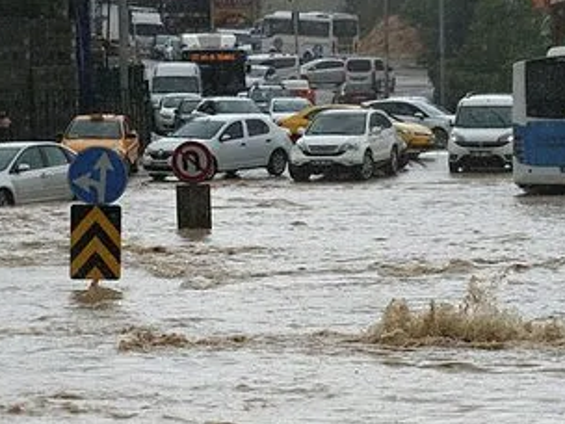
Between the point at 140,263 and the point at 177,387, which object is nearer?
the point at 177,387

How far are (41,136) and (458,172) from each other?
14629 mm

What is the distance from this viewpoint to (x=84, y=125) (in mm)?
53728

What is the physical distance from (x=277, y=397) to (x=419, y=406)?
1049mm

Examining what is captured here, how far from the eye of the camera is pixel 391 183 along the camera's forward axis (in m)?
50.2

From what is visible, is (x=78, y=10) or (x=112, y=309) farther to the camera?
(x=78, y=10)

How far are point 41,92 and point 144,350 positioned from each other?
5074 centimetres

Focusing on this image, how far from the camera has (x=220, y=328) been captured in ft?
66.7

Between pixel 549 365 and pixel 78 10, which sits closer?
pixel 549 365

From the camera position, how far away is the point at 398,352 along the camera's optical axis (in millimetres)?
18039

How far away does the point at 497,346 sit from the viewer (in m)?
18.4

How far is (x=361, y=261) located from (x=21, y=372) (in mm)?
11525

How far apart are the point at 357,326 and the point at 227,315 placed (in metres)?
1.81

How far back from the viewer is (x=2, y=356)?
18408 millimetres

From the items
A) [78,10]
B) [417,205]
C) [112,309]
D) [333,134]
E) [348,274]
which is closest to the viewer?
[112,309]

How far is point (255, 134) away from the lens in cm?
5384

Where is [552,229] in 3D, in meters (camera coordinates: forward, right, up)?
(33.62, 3.84, -0.25)

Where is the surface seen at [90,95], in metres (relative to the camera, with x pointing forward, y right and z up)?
(71.22, -5.75, 3.47)

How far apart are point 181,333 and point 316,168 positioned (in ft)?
104

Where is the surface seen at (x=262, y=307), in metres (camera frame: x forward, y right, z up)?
(22.24, -0.18, -0.90)

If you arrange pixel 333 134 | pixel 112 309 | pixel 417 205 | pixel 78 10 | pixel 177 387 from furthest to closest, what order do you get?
pixel 78 10
pixel 333 134
pixel 417 205
pixel 112 309
pixel 177 387

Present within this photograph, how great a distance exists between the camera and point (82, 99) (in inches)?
2792

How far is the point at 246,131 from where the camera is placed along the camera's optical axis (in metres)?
53.5
